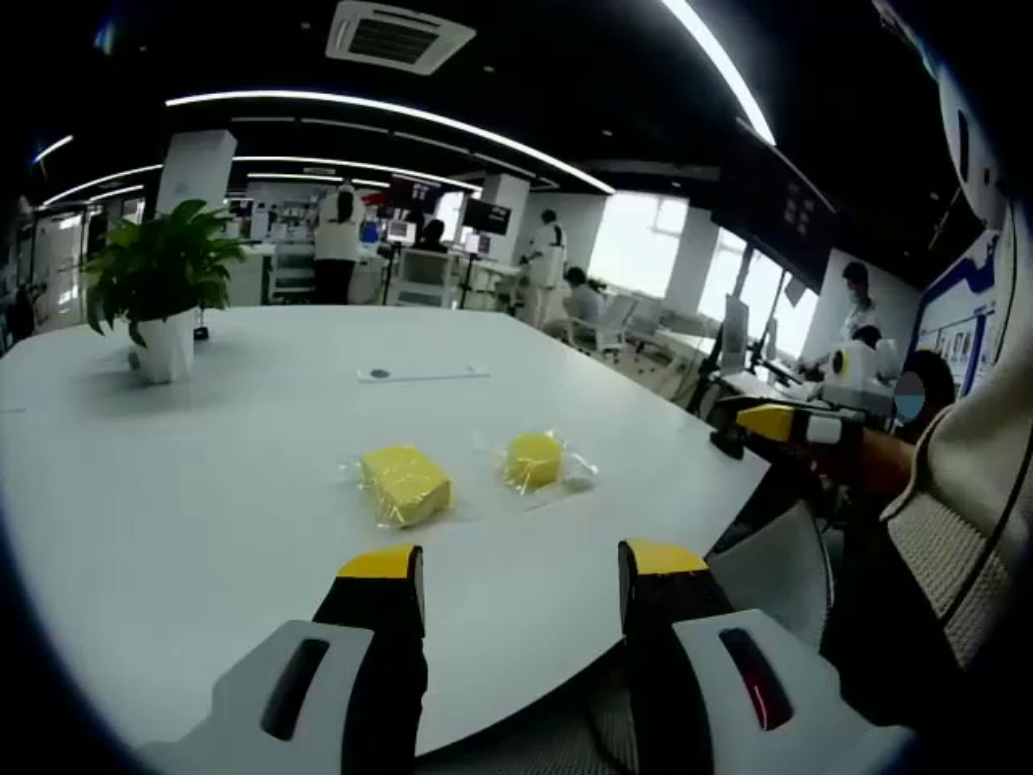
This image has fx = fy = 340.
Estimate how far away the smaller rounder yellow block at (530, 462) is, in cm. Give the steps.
Actual size ~ 7.6 cm
Endpoints: (506, 462), (562, 462)
Apparent size = 562 - 506 = 56 px
Distance = focal length * actual size / apparent size = 340 * 7.6 / 56 = 46.1 cm
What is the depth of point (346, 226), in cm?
226.7
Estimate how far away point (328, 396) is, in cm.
51.7
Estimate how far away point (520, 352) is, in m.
0.98
